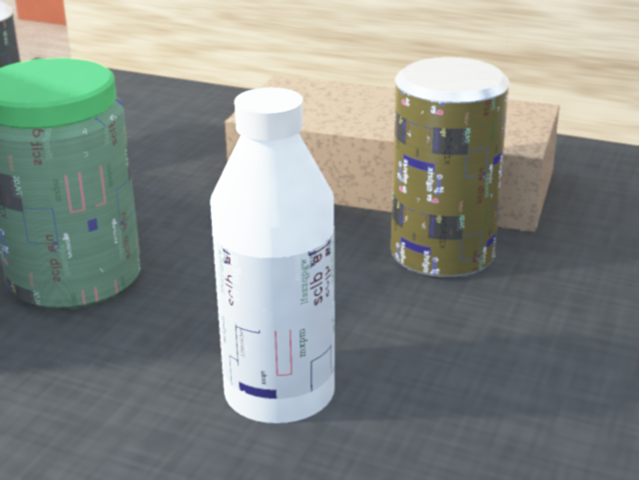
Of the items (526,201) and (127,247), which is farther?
(526,201)

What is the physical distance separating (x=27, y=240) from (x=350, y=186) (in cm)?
23.1

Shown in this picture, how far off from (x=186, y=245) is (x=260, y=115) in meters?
0.24

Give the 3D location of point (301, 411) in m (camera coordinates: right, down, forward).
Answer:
(-0.009, 0.086, 0.506)

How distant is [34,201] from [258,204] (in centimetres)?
16.7

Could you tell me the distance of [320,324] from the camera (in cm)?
49.0

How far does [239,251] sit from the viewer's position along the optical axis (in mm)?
463

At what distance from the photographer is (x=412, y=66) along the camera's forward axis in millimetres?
602

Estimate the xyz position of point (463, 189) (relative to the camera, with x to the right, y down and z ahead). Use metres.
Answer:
(0.084, -0.029, 0.590)

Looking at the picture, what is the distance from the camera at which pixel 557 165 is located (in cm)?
76.6

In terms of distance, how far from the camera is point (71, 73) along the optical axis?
573mm

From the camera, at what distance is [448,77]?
23.03 inches

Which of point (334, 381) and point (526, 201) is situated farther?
point (526, 201)

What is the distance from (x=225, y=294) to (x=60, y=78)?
0.572 ft

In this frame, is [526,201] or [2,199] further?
[526,201]

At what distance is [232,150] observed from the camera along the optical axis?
718mm

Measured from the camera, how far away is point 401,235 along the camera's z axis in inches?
24.51
